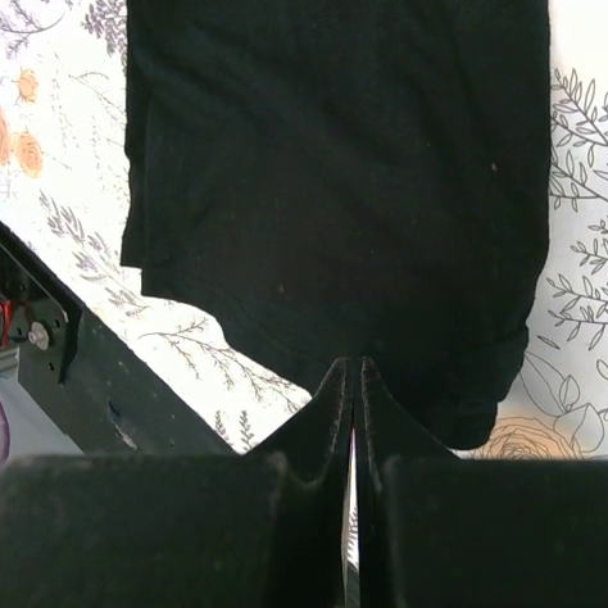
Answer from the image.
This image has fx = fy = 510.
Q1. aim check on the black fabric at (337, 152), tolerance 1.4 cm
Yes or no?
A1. No

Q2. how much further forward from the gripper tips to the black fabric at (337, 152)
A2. 3.0 in forward.

